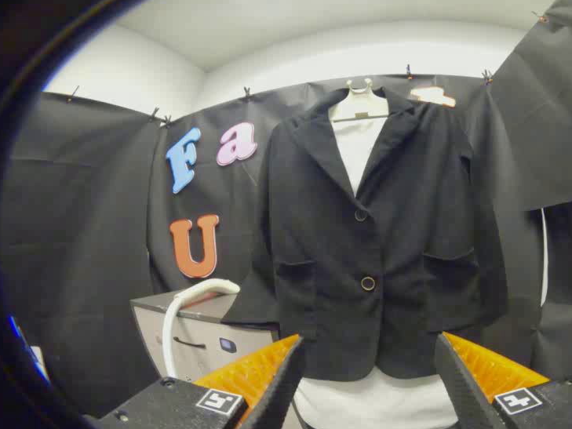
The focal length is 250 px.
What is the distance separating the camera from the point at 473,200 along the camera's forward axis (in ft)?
1.18

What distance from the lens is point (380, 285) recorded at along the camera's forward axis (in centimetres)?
36.8

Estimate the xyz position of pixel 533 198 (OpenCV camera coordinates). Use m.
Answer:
(0.805, -0.097, 0.540)

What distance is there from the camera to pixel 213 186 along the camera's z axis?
3.789ft

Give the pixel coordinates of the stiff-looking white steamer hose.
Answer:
(169, 339)

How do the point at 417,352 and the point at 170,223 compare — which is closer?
the point at 417,352

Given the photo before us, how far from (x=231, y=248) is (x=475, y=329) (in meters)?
0.97

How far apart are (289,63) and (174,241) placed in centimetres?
125.9

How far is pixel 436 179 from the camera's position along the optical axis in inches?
15.25

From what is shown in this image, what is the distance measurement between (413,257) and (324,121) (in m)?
0.37

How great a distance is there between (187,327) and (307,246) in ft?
1.29

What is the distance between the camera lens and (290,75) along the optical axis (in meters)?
1.19

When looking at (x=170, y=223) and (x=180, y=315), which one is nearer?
(x=180, y=315)

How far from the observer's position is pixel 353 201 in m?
0.41

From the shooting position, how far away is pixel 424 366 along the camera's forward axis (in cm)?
29.5

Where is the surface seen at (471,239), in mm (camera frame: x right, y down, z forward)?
(304, 43, 334)

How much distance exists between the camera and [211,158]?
118.2 centimetres

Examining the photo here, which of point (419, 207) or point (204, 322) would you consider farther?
point (204, 322)
